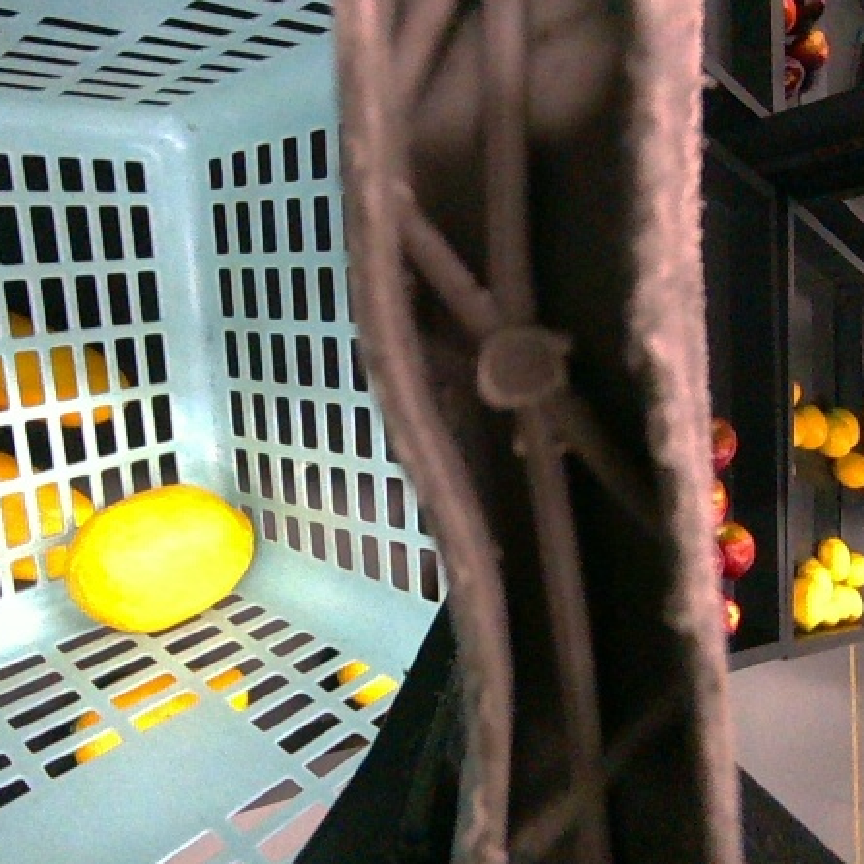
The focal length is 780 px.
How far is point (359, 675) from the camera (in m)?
0.30
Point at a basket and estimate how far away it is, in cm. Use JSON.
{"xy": [80, 142], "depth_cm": 30.3}
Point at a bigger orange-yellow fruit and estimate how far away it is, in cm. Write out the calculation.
Pixel: (157, 556)
Edge pixels: (72, 598), (245, 516)
Apparent size = sqrt((245 - 72)^2 + (598 - 516)^2) = 191 px
True size ≈ 7.8 cm
Depth = focal length * true size / apparent size = 780 * 7.8 / 191 = 31.9 cm
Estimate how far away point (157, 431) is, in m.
0.34
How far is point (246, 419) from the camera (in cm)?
34.8
